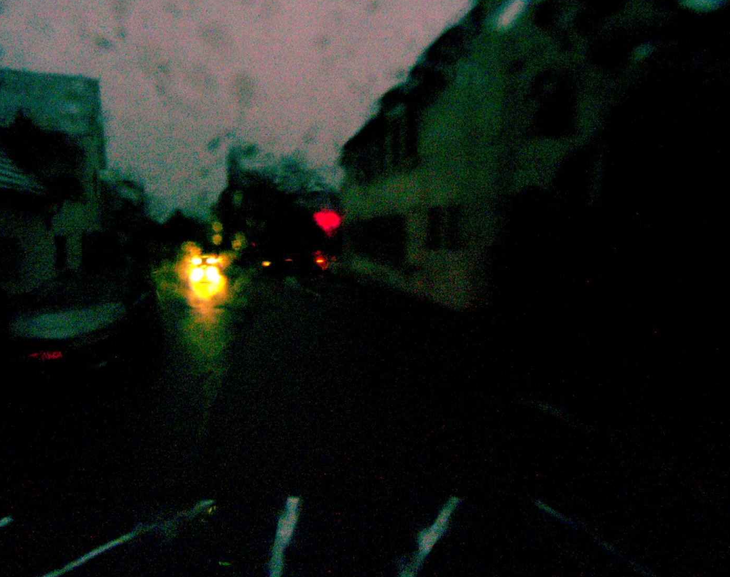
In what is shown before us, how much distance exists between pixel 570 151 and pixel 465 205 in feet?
7.66

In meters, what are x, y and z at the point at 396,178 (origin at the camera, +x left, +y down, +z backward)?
(-1.00, -3.52, -15.49)

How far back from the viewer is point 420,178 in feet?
43.4

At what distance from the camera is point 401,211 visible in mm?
15157

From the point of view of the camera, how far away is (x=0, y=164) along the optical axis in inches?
480

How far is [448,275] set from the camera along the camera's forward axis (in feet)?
37.5

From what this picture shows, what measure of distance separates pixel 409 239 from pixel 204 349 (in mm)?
7648

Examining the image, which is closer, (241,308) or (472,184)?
(472,184)

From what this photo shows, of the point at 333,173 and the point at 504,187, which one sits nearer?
the point at 504,187

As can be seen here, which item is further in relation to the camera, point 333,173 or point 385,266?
point 333,173

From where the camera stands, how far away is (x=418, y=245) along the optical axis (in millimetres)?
13520

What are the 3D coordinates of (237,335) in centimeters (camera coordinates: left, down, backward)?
(275, 103, -1011)

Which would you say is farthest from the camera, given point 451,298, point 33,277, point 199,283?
point 199,283

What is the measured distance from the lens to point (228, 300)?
1795 centimetres

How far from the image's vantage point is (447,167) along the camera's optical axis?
1128 centimetres

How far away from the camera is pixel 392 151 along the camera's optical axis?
15942 mm

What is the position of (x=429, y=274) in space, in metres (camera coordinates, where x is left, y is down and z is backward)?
(-1.64, -0.37, -12.65)

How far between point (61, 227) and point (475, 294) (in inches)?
542

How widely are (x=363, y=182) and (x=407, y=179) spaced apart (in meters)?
6.90

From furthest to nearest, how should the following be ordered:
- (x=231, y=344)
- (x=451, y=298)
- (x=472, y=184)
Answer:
(x=451, y=298) > (x=472, y=184) > (x=231, y=344)

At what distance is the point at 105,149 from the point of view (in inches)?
916

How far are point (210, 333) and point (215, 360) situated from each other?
290 cm

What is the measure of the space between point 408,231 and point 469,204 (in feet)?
14.5
